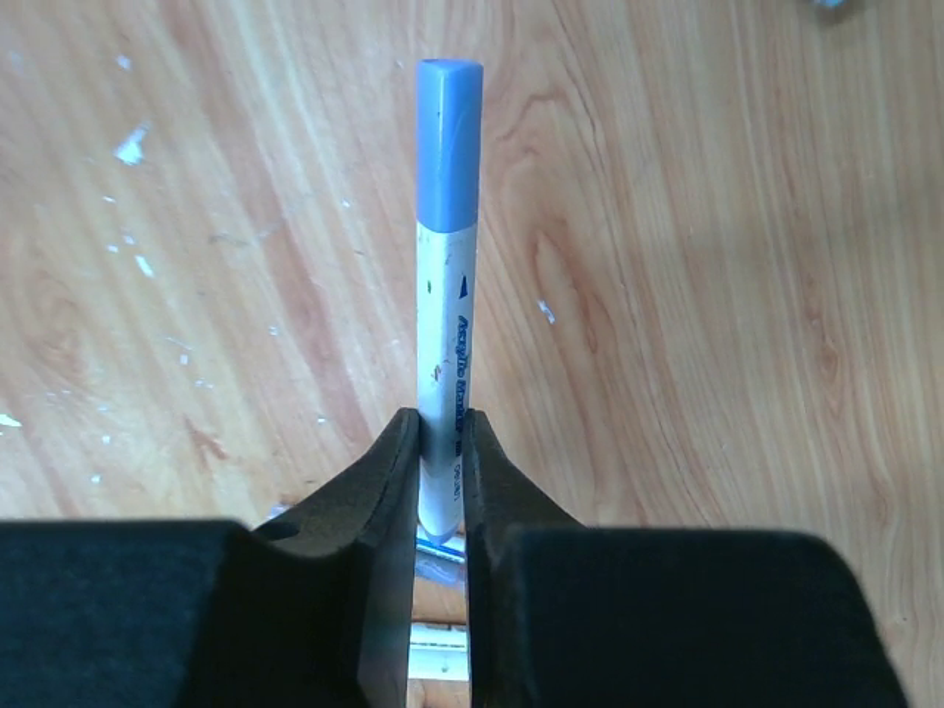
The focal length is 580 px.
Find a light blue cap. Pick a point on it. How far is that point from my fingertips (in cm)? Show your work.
Where the fingertips would meet: pixel (442, 426), depth ≈ 14.9 cm
Light blue cap: pixel (447, 81), depth ≈ 9.9 cm
Forward = object depth − fingertip depth = 9.9 − 14.9 = -5.0 cm
Right of the fingertips ≈ 0.3 cm
Down from the fingertips ≈ -6.6 cm
Straight-line distance = √(forward² + right² + down²) = √((-5.0)² + 0.3² + (-6.6)²) = 8.3 cm
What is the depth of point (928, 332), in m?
0.194
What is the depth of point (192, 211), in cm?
20.9
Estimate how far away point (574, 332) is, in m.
0.207
